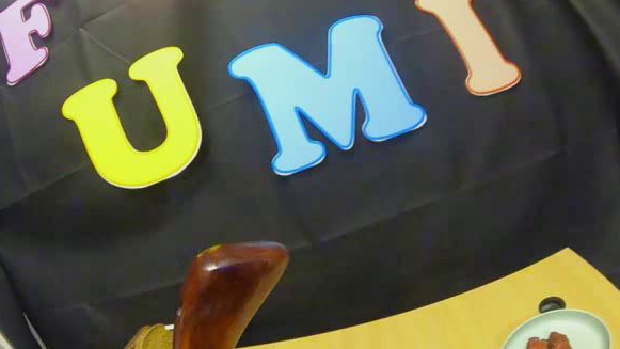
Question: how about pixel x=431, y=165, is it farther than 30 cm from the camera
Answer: Yes.

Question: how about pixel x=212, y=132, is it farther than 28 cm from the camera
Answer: Yes.

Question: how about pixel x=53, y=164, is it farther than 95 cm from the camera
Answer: No.

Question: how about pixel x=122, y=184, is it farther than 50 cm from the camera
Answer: Yes.

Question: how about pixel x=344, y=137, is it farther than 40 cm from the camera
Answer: Yes.

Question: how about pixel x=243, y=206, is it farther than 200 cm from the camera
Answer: No.

